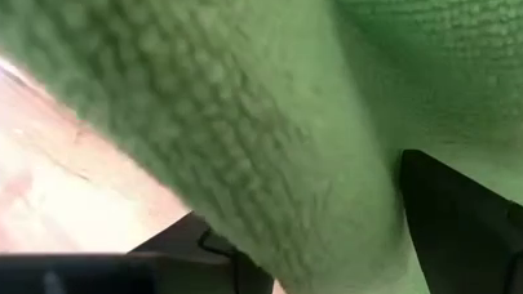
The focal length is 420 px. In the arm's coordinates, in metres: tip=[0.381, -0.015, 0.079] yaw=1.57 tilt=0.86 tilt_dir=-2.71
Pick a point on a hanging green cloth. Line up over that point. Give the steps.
Hanging green cloth: at (327, 92)
Spot straight below the gripper: (349, 164)
Offset right in the image ≈ 0.009 m, ignoring height (the point only appears left of the landing spot because of the viewpoint)
Offset up in the image ≈ 0.005 m
Image right, in the arm's axes = (cos(yaw), sin(yaw)) = (cos(1.57), sin(1.57)) = (0.001, 1.000)
Image up, in the arm's axes = (-sin(yaw), cos(yaw)) = (-1.000, 0.001)
Move = offset right × image right + offset up × image up = 0.009 × (0.001, 1.000) + 0.005 × (-1.000, 0.001) = (-0.005, 0.009) m
Goal = tip + move = (0.381, -0.015) + (-0.005, 0.009) = (0.376, -0.006) m
Length of the move = √((-0.005)² + 0.009²) = 0.010 m
Lined up before moving (within 0.02 m)? 0.010 < 0.02, so yes
